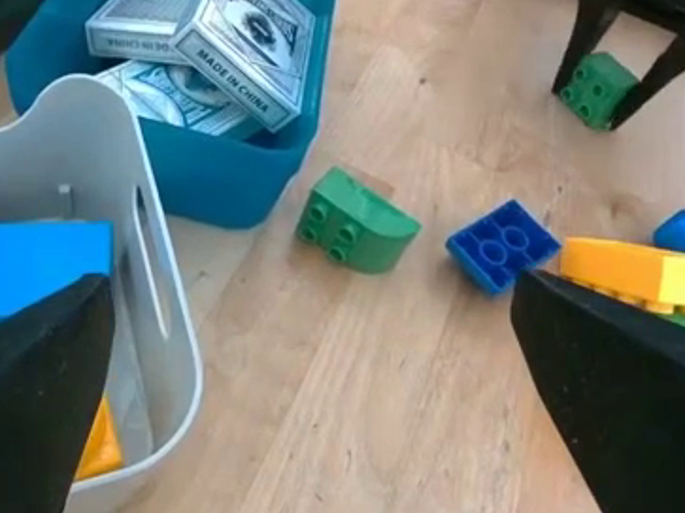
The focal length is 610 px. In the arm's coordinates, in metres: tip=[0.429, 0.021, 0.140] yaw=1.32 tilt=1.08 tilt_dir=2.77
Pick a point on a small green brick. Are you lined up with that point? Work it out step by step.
Small green brick: pixel (602, 82)
Where the gripper would land if lowered vertically: (197, 501)
Offset right in the image ~ 0.225 m
Offset up in the image ~ 0.229 m
Image right, in the arm's axes = (cos(yaw), sin(yaw)) = (cos(1.32), sin(1.32)) = (0.248, 0.969)
Image up, in the arm's axes = (-sin(yaw), cos(yaw)) = (-0.969, 0.248)
Move = offset right * image right + offset up * image up = 0.225 * (0.248, 0.969) + 0.229 * (-0.969, 0.248) = (-0.166, 0.275) m
Target = tip + move = (0.429, 0.021) + (-0.166, 0.275) = (0.263, 0.296) m
Length of the move = sqrt((-0.166)**2 + 0.275**2) = 0.321 m
Lined up (within 0.02 m)? 0.321 >= 0.02, so no
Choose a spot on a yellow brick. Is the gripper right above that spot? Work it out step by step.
Yellow brick: pixel (667, 276)
Where the gripper would land if lowered vertically: (197, 501)
Offset right in the image ~ 0.175 m
Offset up in the image ~ 0.074 m
Image right, in the arm's axes = (cos(yaw), sin(yaw)) = (cos(1.32), sin(1.32)) = (0.248, 0.969)
Image up, in the arm's axes = (-sin(yaw), cos(yaw)) = (-0.969, 0.248)
Move = offset right * image right + offset up * image up = 0.175 * (0.248, 0.969) + 0.074 * (-0.969, 0.248) = (-0.028, 0.188) m
Target = tip + move = (0.429, 0.021) + (-0.028, 0.188) = (0.401, 0.209) m
Length of the move = sqrt((-0.028)**2 + 0.188**2) = 0.190 m
Lined up (within 0.02 m)? 0.190 >= 0.02, so no
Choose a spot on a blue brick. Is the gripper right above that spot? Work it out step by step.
Blue brick: pixel (502, 246)
Where the gripper would land if lowered vertically: (197, 501)
Offset right in the image ~ 0.132 m
Offset up in the image ~ 0.107 m
Image right, in the arm's axes = (cos(yaw), sin(yaw)) = (cos(1.32), sin(1.32)) = (0.248, 0.969)
Image up, in the arm's axes = (-sin(yaw), cos(yaw)) = (-0.969, 0.248)
Move = offset right * image right + offset up * image up = 0.132 * (0.248, 0.969) + 0.107 * (-0.969, 0.248) = (-0.071, 0.154) m
Target = tip + move = (0.429, 0.021) + (-0.071, 0.154) = (0.358, 0.175) m
Length of the move = sqrt((-0.071)**2 + 0.154**2) = 0.170 m
Lined up (within 0.02 m)? 0.170 >= 0.02, so no
